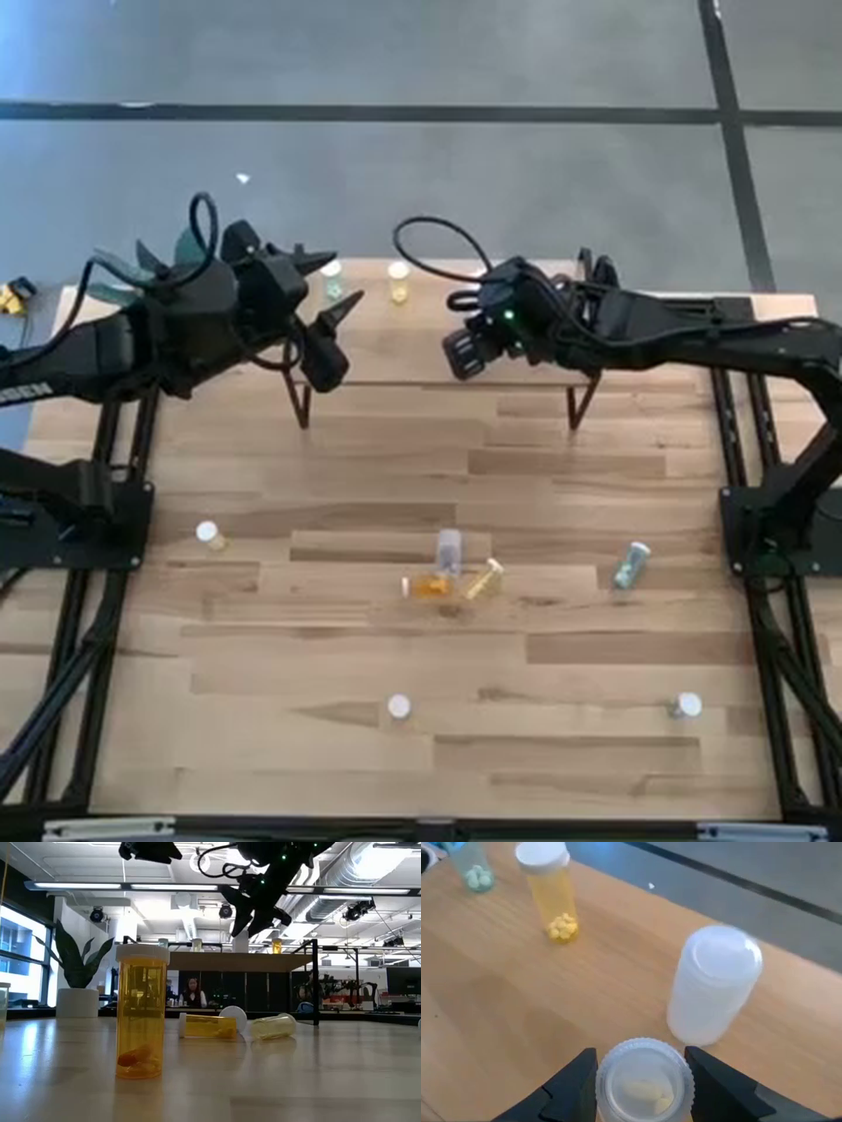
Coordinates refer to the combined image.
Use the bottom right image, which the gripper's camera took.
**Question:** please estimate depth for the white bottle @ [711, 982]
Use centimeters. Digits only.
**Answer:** 11.6

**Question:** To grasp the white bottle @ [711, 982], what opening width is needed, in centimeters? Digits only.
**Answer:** 3.5

